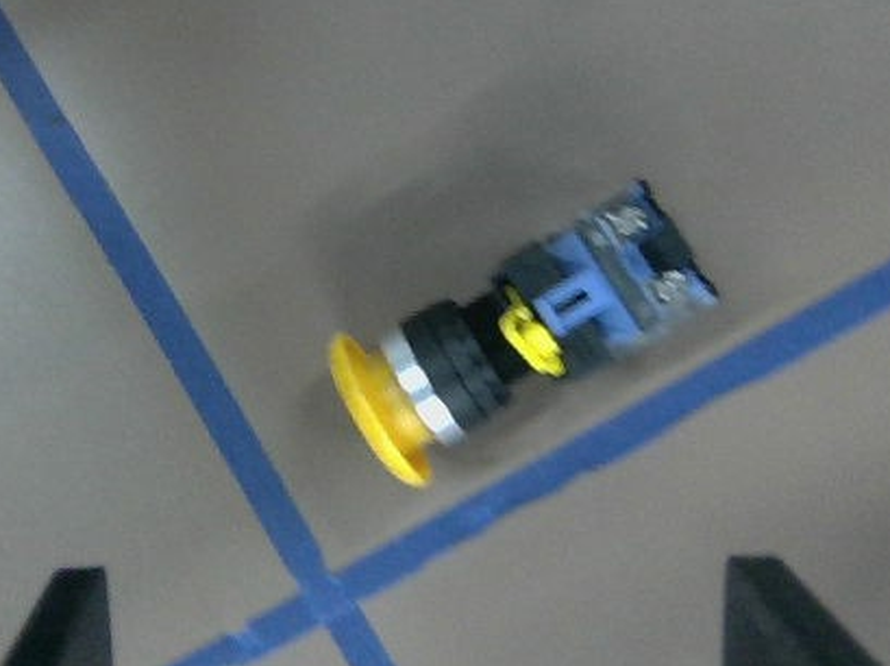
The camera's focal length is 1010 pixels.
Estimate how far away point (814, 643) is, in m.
0.119
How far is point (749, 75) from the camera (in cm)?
26.4
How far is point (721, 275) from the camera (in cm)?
26.4
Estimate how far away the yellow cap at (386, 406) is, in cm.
27.1
